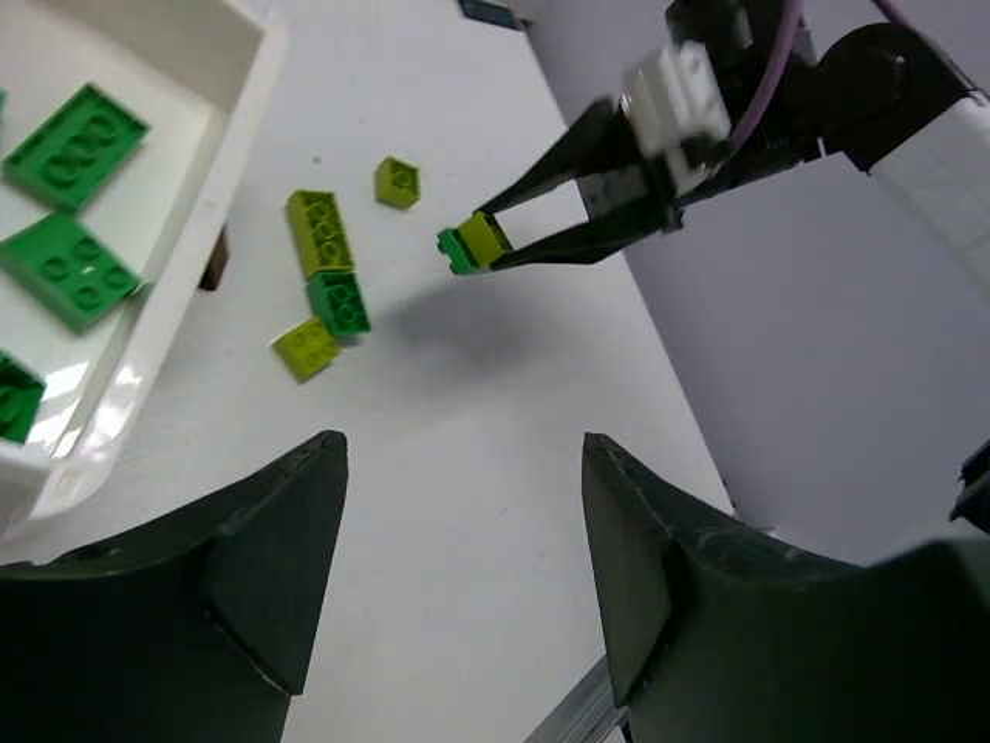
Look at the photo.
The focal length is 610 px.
(1) If this photo were mirrored by mistake, on which side of the green lego near 67,161 would the yellow-green block near 307,349 appear, right or left?
Solution: left
(2) If the green brick near 334,301 got shoved away from the green lego near 67,161, would it move to the right from the camera's view?
Solution: yes
(3) Would the yellow-green block near 307,349 appear on the right or left if this photo were shown unmirrored?
Solution: left
(4) Would turning the camera to the left make the green brick near 334,301 drift toward the edge of the frame?
Solution: no
